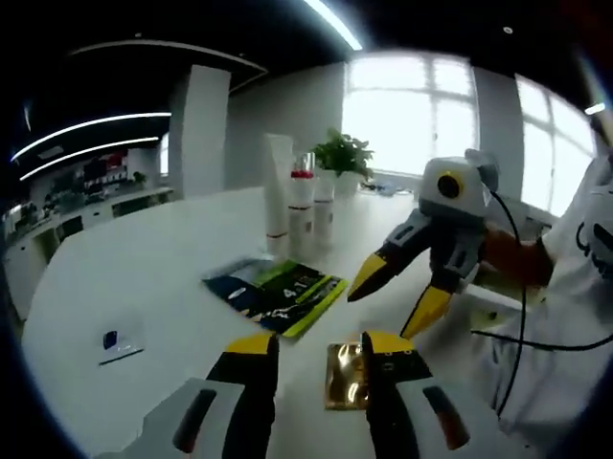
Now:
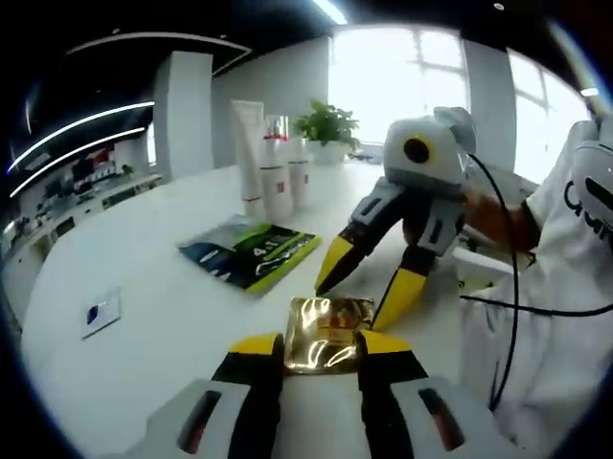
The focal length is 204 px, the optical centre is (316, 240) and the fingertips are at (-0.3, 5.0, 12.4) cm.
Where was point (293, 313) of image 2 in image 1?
[330, 357]
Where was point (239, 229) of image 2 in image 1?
[265, 266]
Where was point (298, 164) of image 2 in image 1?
[323, 203]
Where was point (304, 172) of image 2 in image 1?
[329, 211]
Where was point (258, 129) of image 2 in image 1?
[286, 165]
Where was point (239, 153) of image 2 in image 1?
[267, 189]
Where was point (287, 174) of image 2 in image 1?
[313, 213]
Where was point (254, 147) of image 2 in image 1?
[282, 184]
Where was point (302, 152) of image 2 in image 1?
[329, 192]
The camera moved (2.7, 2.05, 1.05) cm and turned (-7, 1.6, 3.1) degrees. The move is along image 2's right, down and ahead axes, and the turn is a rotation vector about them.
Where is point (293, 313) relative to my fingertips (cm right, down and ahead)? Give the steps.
Match in image 1: (330, 357)
Lens distortion: too large to triangulate
Estimated depth ≈ 13.8 cm
Right of the camera ≈ -1.6 cm
Down from the camera ≈ 5.2 cm
From the fingertips = (right, down, depth) − fingertips = (-1.6, 5.2, 13.8) − (-0.3, 5.0, 12.4) = (-1.3, 0.2, 1.4) cm
Between the fingers? maybe
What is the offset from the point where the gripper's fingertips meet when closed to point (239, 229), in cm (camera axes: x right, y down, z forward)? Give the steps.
Match in image 1: (265, 266)
Lens distortion: too large to triangulate
Estimated depth ≈ 25.9 cm
Right of the camera ≈ -10.2 cm
Down from the camera ≈ -1.5 cm
From the fingertips = (right, down, depth) − fingertips = (-10.2, -1.5, 25.9) − (-0.3, 5.0, 12.4) = (-9.9, -6.5, 13.5) cm
Between the fingers? no
